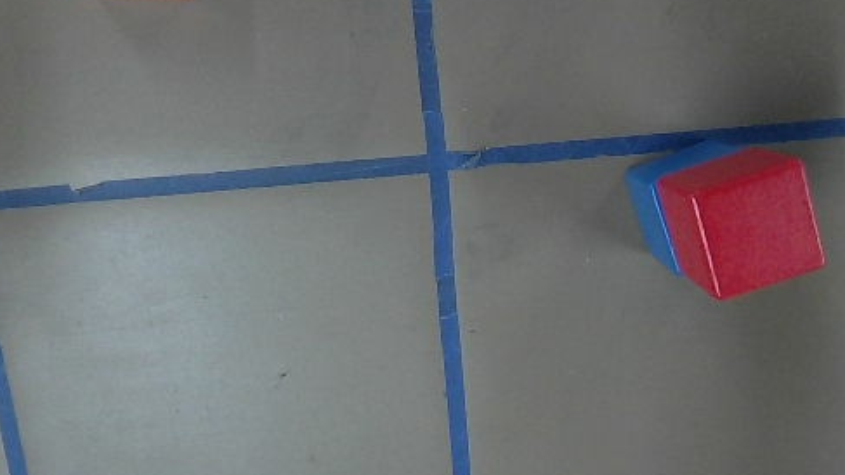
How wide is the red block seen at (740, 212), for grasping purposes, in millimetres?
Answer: 62
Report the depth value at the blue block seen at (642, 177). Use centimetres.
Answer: 40
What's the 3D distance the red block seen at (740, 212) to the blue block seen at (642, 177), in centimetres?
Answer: 7
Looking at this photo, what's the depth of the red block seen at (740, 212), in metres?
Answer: 0.33
